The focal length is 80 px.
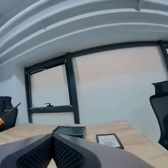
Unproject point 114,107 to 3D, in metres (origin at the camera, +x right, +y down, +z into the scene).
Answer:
(0.457, 0.335, 1.244)

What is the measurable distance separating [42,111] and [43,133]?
709 mm

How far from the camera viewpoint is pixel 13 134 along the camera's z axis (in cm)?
52.8

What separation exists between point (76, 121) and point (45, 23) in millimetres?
1383

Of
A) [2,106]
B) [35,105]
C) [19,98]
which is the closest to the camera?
[2,106]

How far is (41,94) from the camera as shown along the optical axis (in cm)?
131.9

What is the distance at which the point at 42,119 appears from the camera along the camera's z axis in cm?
124.3

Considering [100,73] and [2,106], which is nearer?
[2,106]

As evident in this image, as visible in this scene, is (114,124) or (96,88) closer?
(114,124)

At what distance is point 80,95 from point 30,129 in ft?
2.804

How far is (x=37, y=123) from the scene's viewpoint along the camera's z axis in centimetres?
124.2

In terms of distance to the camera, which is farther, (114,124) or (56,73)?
(56,73)

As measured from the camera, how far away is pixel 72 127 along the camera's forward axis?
62.7 cm

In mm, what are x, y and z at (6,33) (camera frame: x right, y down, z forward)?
(-873, -675, 649)

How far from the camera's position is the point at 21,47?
1059mm

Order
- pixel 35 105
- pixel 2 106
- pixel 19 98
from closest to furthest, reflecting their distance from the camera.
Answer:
pixel 2 106
pixel 19 98
pixel 35 105

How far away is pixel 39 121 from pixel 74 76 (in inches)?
38.97

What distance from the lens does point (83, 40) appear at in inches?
45.15

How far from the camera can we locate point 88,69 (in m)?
1.339

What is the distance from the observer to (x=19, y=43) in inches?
38.95

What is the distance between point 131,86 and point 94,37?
876mm

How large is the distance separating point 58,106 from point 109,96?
0.806m

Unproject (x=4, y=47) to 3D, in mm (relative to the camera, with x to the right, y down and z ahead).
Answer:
(-1149, -625, 840)
